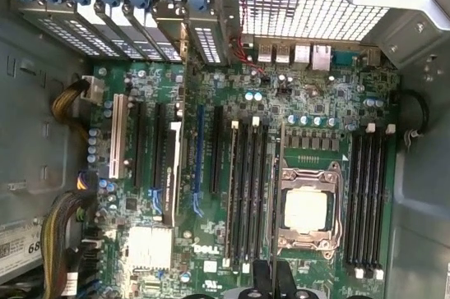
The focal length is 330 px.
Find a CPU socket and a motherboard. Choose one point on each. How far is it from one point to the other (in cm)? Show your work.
CPU socket: pixel (308, 212), depth ~ 33.2 cm
Motherboard: pixel (313, 110), depth ~ 33.7 cm
Gap in the image plane ~ 10.6 cm
Depth gap = 33.7 - 33.2 = 0.5 cm
Total distance = sqrt(gap in the image plane**2 + depth gap**2) = sqrt(10.6**2 + 0.5**2) = 10.6 cm
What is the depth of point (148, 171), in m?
0.340
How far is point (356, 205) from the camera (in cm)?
33.8
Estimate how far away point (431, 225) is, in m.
0.268
